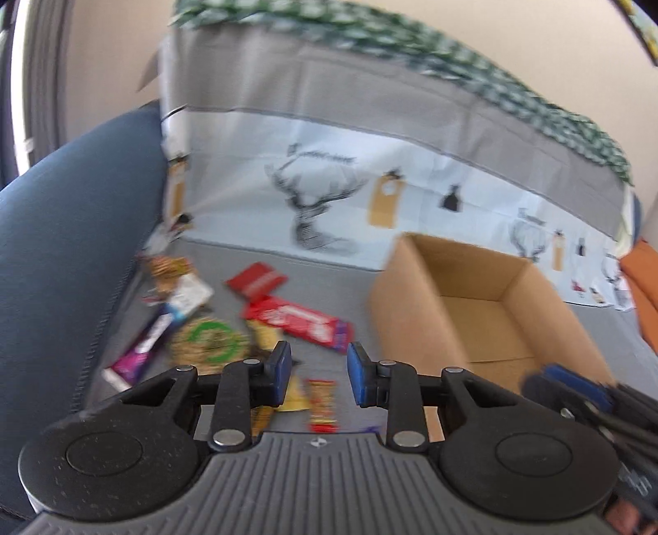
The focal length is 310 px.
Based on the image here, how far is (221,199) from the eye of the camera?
0.530 meters

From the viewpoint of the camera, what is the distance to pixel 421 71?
50.5cm

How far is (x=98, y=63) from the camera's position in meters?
0.493

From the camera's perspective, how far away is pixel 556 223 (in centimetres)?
71.6

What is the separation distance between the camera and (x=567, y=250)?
29.27 inches

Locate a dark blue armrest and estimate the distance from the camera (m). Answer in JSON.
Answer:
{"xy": [61, 246], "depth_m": 0.196}

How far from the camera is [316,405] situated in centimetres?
29.9

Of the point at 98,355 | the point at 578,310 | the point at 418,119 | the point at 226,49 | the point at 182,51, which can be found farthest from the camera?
the point at 578,310

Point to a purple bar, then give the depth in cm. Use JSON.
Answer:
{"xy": [144, 350], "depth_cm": 27.7}

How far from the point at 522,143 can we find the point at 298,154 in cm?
58.0

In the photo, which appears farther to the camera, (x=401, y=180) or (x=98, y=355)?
(x=401, y=180)

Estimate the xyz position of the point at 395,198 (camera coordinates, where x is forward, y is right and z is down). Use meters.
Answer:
(0.606, 0.154, -0.158)

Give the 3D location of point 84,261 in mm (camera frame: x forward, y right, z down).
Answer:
(224, -222, -13)

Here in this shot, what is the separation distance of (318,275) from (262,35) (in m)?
0.460

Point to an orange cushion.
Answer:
(641,288)

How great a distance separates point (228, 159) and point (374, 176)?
0.926 ft

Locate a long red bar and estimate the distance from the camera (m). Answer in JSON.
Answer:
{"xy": [304, 321], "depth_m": 0.387}

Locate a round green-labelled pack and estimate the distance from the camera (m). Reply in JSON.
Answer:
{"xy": [209, 339], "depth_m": 0.310}

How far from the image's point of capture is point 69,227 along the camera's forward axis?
0.210 m

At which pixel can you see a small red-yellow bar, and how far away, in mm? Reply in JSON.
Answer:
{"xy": [323, 405], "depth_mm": 301}

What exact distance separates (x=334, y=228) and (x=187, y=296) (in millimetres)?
328

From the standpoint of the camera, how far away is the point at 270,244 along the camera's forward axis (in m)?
0.507
